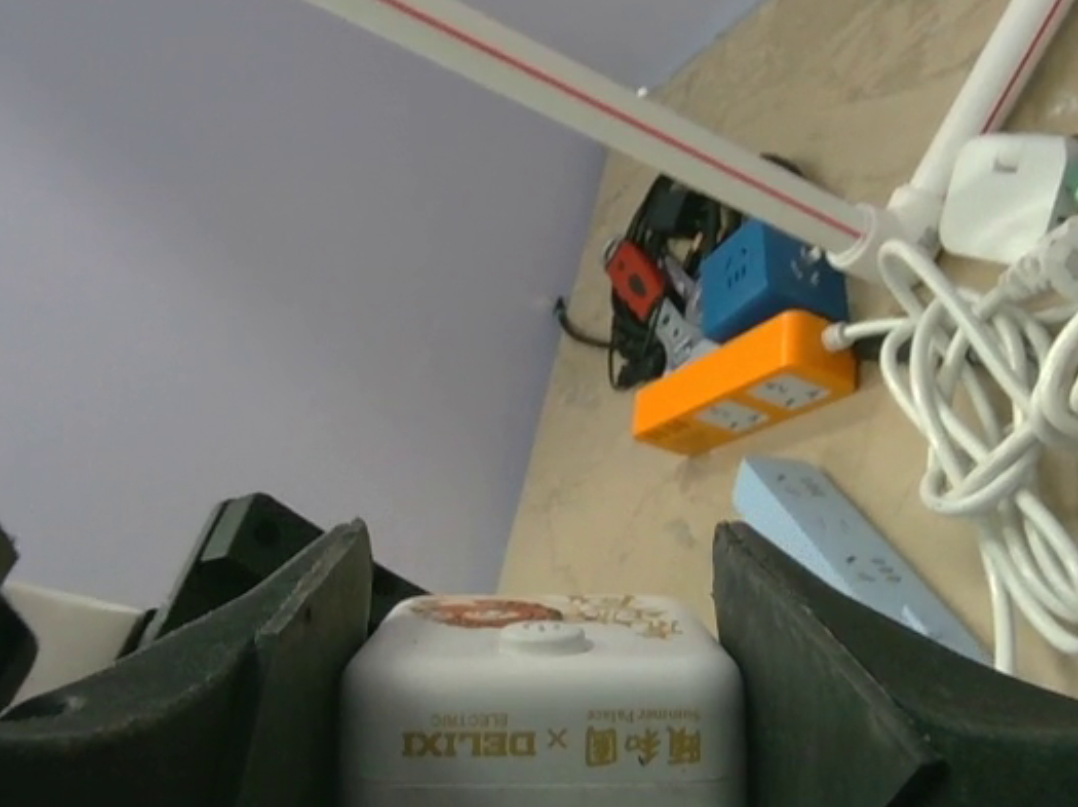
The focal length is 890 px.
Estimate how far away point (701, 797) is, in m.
0.10
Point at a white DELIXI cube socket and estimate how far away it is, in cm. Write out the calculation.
Location: (543, 711)
Endpoints: (343, 735), (742, 735)
Size in pixels = 742 - 343 = 399 px
Actual size ≈ 4.7 cm
Distance from the camera = focal length · actual size / size in pixels = 890 · 4.7 / 399 = 10.5 cm
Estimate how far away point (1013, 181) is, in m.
0.39
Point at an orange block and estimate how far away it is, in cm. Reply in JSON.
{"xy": [766, 376], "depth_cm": 46.8}
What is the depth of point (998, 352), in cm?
34.4
